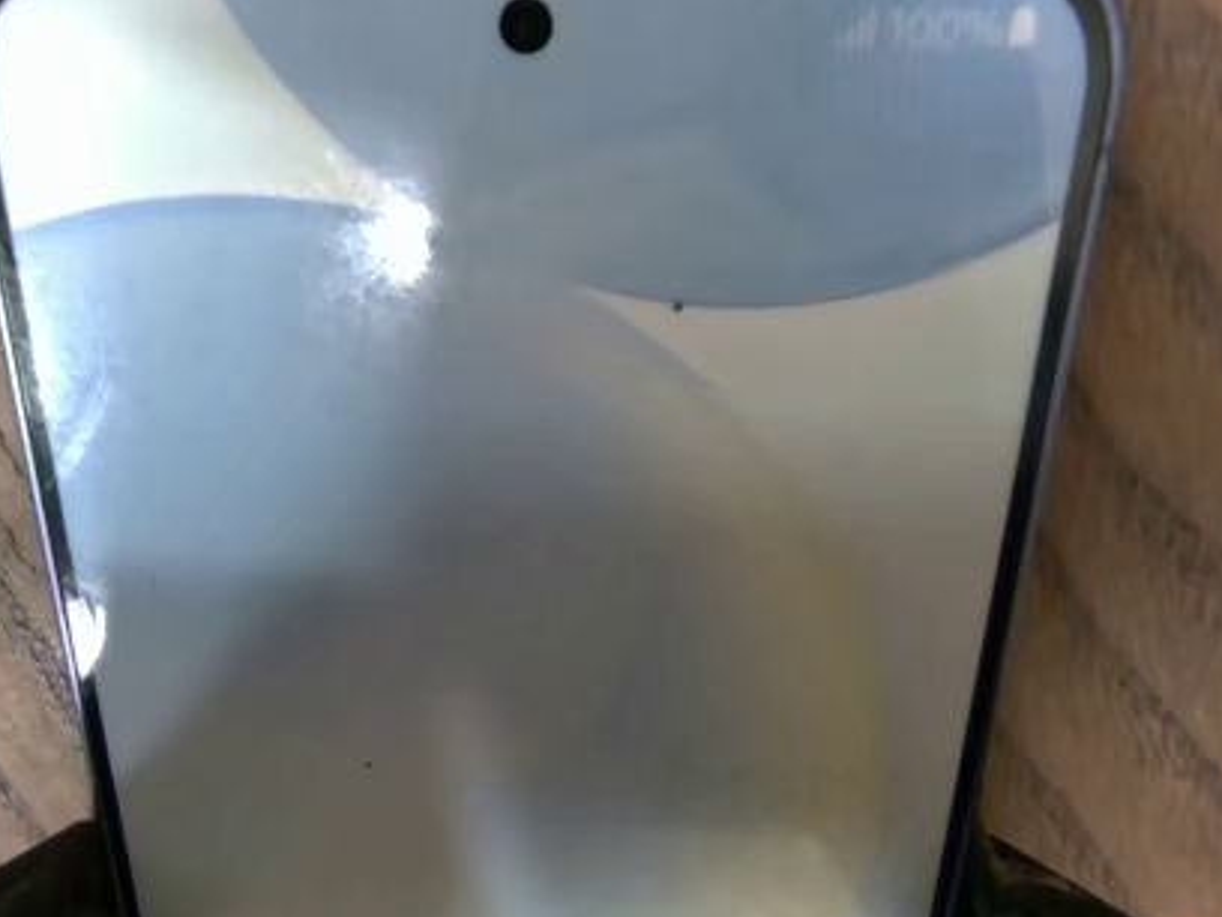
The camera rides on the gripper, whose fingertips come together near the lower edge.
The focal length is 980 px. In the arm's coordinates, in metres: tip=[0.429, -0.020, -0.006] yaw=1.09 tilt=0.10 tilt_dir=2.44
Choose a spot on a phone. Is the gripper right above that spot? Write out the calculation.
Phone: pixel (543, 295)
Going straight down, the gripper lands at: (532, 876)
Gap right in the image: about 0.001 m
Gap up in the image: about 0.057 m
Image right, in the arm's axes = (cos(yaw), sin(yaw)) = (cos(1.09), sin(1.09)) = (0.462, 0.887)
Image up, in the arm's axes = (-sin(yaw), cos(yaw)) = (-0.887, 0.462)
Move = gap right * image right + gap up * image up = 0.001 * (0.462, 0.887) + 0.057 * (-0.887, 0.462) = (-0.050, 0.027) m
Target = tip + move = (0.429, -0.020) + (-0.050, 0.027) = (0.379, 0.007) m
Distance to move = sqrt((-0.050)^2 + 0.027^2) = 0.057 m
Lined up (within 0.02 m)? 0.057 >= 0.02, so no
